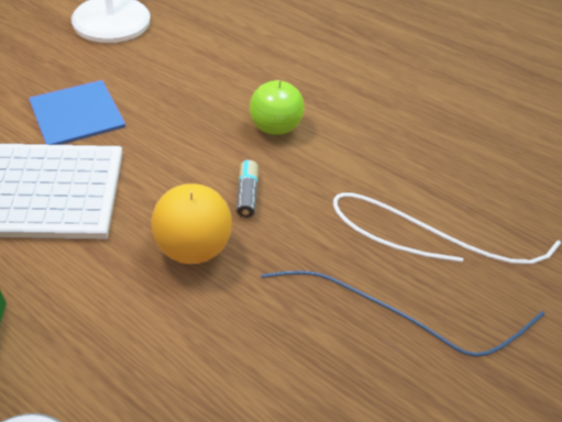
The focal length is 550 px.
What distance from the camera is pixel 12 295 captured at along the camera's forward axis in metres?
0.511

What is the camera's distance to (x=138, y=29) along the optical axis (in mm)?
802

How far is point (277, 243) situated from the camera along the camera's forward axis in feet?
1.931

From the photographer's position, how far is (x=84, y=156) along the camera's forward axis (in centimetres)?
61.6

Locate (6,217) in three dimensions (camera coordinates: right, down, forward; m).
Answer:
(-0.285, 0.006, 0.548)

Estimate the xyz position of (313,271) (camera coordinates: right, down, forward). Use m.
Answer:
(0.033, 0.062, 0.570)

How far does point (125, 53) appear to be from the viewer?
0.783 metres

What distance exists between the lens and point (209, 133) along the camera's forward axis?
68.9cm

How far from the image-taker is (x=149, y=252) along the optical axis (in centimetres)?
56.2

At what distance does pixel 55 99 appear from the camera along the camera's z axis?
0.691 metres

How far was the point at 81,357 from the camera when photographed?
0.481 metres

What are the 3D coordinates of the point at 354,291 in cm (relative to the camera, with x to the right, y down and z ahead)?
(7.2, 7.9, 55.8)
